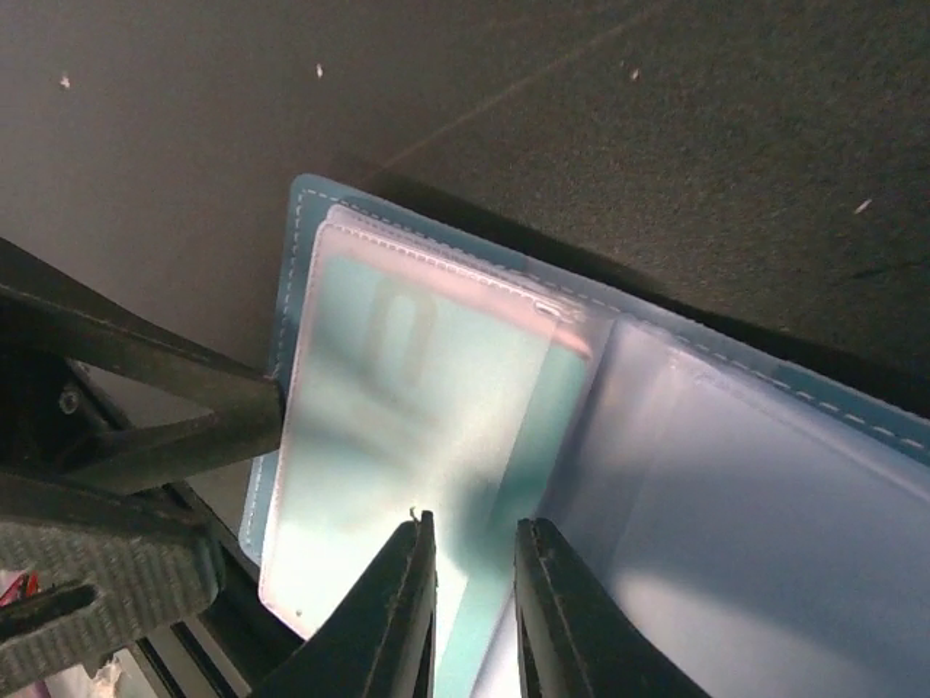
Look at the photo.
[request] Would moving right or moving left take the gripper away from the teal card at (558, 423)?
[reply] left
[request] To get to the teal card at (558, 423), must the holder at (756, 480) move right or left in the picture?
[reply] left
